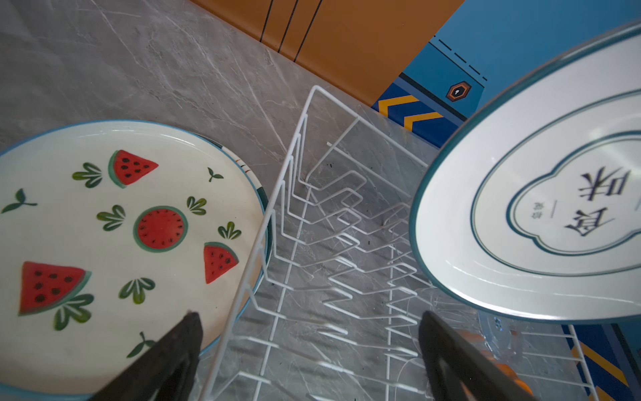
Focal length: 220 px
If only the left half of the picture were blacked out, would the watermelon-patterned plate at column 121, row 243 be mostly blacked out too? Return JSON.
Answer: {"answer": "yes"}
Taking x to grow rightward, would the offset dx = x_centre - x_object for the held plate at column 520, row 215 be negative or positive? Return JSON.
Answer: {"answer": "negative"}
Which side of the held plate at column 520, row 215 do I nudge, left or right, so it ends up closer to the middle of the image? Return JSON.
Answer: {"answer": "right"}
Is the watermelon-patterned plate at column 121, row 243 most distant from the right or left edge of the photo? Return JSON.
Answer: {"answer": "right"}
